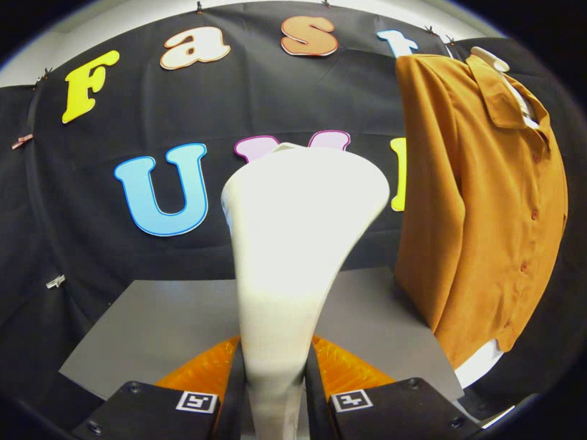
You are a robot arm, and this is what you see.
- What depth does the camera see the spot at (x=125, y=223) at? Use a full sentence.
- Measured from the camera, the spot at (x=125, y=223) is 67.3 centimeters away.
- Compute the norm of the vector from the spot at (x=125, y=223) to the spot at (x=335, y=113). Use a full sentence.
- The straight-line distance between the spot at (x=125, y=223) and the spot at (x=335, y=113) is 82.8 centimeters.
- Does the spot at (x=90, y=269) or the spot at (x=87, y=179) sit farther from the camera? Use a full sentence.
- Of the spot at (x=90, y=269) and the spot at (x=87, y=179), the more distant from the viewpoint is the spot at (x=90, y=269).
- The spot at (x=250, y=330) — depth? Use a full sentence.
- The distance from the camera to the spot at (x=250, y=330) is 10.4 centimeters.
- Compare the depth of the spot at (x=453, y=310) and the spot at (x=335, y=113). Which is farther? Use a full sentence.
- When the spot at (x=453, y=310) and the spot at (x=335, y=113) are compared by camera distance, the farther is the spot at (x=335, y=113).
- What's the depth of the spot at (x=396, y=374) in this frame? Use a full sentence.
- The image puts the spot at (x=396, y=374) at a depth of 19.1 centimeters.
